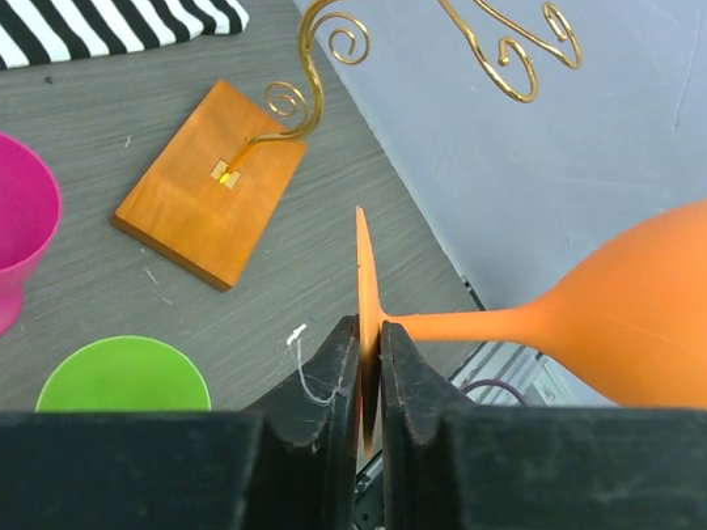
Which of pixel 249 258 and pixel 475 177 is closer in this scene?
pixel 249 258

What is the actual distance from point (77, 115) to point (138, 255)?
0.143 metres

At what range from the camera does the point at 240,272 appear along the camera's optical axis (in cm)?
49.4

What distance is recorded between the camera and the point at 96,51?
19.94 inches

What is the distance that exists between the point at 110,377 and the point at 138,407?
0.030 meters

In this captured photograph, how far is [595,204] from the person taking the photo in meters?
0.627

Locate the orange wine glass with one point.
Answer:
[665, 310]

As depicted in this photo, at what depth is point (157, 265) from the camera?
471 mm

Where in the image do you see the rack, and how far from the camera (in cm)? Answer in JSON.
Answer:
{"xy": [214, 179], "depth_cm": 51.4}

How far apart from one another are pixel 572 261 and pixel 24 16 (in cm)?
66.1

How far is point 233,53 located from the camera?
2.029 ft

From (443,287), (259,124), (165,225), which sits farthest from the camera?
(443,287)

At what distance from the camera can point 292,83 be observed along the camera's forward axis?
0.658 meters

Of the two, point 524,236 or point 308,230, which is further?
point 524,236

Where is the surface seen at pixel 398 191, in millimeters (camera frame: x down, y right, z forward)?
(-100, 62, 705)

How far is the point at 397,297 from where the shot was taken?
63.1 centimetres

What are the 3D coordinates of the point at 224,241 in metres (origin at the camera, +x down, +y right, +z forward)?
(-0.022, -0.123, 0.497)

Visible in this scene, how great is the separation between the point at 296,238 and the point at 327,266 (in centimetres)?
4.7

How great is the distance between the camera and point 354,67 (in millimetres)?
752
